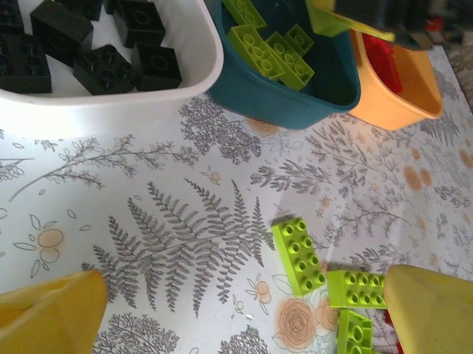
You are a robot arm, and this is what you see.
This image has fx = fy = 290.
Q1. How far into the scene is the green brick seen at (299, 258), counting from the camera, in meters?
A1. 0.247 m

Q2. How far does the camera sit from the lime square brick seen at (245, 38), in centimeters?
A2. 29.8 cm

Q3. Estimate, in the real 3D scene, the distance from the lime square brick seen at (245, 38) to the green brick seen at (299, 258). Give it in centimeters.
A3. 22.5 cm

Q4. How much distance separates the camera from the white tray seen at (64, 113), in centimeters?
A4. 14.6 cm

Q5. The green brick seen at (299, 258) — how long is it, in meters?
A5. 0.061 m

